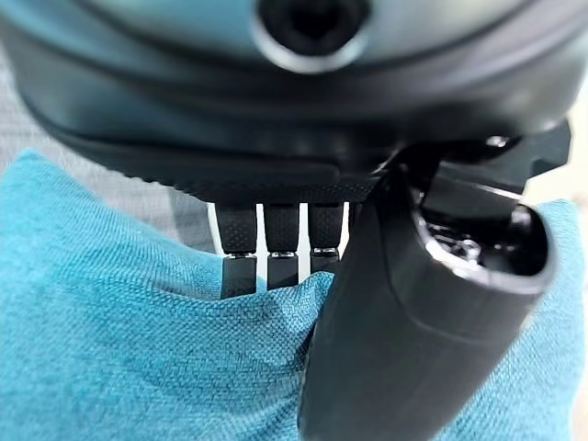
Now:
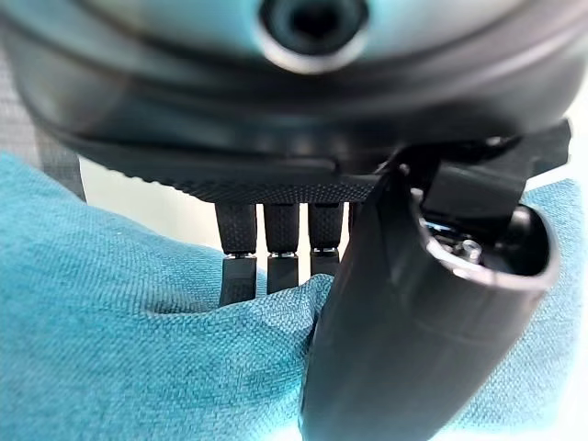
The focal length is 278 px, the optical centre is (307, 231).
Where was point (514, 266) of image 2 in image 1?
on the gripper
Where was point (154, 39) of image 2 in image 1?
on the gripper
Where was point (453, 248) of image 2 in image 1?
on the gripper
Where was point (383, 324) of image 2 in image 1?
on the gripper
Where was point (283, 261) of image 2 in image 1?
moved
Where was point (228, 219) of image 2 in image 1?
on the gripper
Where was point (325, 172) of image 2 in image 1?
on the gripper
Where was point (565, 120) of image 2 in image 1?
on the gripper
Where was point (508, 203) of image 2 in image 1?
on the gripper
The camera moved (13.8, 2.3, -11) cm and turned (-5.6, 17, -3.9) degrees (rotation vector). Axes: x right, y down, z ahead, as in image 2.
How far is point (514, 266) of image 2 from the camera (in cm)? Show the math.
Match in image 1: it moves with the camera, so can't triangulate
Depth by eye ≈ 6.4 cm
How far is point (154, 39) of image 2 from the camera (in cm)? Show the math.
Match in image 1: it moves with the camera, so can't triangulate
Depth by eye ≈ 4.3 cm
